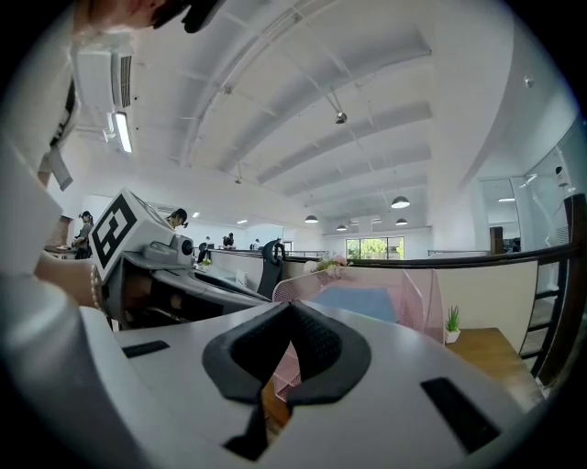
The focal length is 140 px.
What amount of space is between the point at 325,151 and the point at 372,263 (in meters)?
3.43

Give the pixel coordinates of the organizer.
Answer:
(417, 294)

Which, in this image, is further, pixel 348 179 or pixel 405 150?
pixel 348 179

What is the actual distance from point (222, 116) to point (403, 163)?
4.61m

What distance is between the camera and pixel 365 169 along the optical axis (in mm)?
3721

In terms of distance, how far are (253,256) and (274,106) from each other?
8.838 ft

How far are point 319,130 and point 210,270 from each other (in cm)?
346.7

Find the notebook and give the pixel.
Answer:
[362,299]

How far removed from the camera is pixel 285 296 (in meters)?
0.25

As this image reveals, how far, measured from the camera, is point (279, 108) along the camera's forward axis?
2.10 m

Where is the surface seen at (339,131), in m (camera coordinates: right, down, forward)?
(1.116, -2.322, 2.702)

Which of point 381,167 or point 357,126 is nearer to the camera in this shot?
point 357,126

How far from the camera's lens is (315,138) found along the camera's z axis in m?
3.00

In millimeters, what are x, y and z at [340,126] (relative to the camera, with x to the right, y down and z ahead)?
(1094, -2337, 2559)

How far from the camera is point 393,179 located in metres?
3.88

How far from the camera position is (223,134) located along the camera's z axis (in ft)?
8.69

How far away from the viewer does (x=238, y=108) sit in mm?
2037

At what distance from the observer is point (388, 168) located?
11.084ft

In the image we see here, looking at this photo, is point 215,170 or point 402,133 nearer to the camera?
point 402,133
